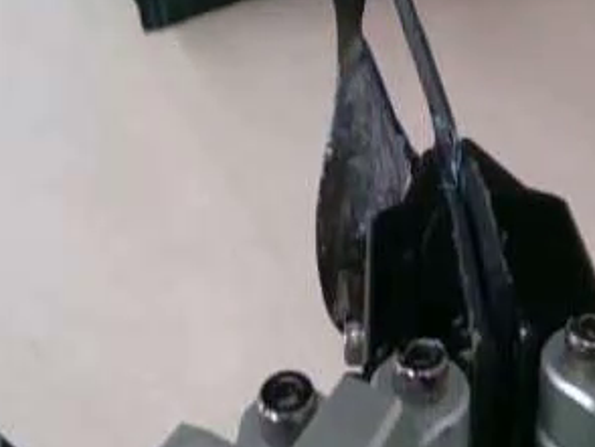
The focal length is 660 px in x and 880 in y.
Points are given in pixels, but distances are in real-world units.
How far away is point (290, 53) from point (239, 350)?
20.0 centimetres

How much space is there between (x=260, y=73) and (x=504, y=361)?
28.7cm

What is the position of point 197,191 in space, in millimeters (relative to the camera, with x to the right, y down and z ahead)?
(-62, -16, 423)

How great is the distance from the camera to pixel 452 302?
4.03 inches

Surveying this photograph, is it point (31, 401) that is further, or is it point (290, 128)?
point (31, 401)

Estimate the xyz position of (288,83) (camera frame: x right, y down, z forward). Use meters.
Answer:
(-0.005, -0.059, 0.367)

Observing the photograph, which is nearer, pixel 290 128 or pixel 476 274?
pixel 476 274

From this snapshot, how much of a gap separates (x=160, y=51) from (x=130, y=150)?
0.207ft

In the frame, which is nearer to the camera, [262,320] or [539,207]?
[539,207]

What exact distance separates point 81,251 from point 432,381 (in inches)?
16.67

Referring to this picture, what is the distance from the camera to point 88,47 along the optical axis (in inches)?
15.11

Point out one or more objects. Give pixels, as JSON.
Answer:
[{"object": "garbage bag", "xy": [369, 83]}]

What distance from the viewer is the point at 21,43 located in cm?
39.3

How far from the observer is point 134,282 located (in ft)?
1.58

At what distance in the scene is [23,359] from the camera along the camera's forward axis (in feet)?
1.81

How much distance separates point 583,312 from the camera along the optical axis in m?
0.10

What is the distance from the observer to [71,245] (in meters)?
0.47

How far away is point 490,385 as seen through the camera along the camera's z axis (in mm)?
97
